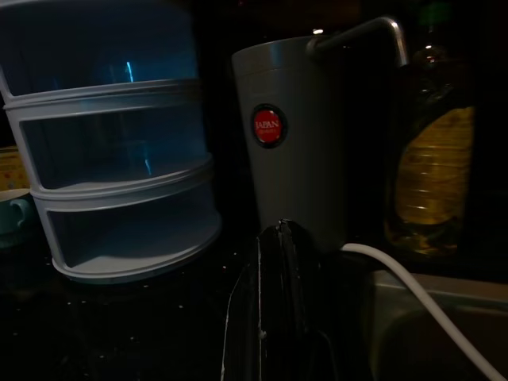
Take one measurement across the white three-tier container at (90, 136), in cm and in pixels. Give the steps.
Physical size ≈ 22.5 cm
Edges: (19, 148), (201, 120)
Size in the image = √((201 − 19)² + (148 − 120)²) = 184 px
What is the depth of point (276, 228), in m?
0.094
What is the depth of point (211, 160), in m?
0.432
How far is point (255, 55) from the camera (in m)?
0.328
